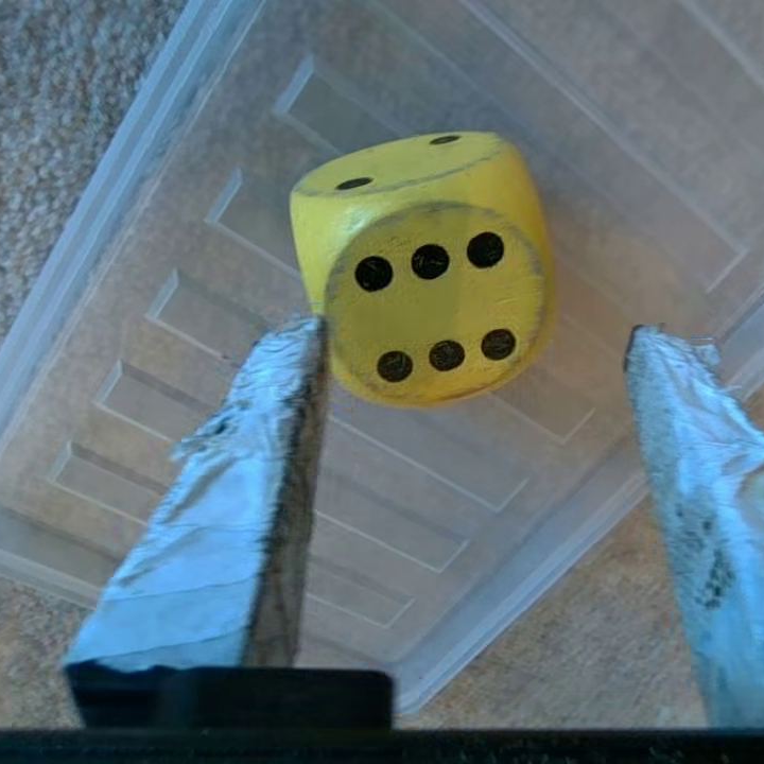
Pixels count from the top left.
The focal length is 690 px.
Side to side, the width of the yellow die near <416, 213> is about 4.9 centimeters.
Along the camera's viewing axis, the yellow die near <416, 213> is 13.1 centimeters out.
